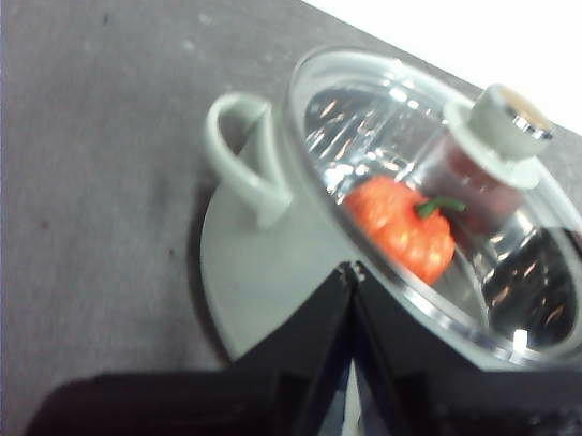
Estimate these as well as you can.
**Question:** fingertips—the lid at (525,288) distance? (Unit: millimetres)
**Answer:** My estimate: 261 mm.

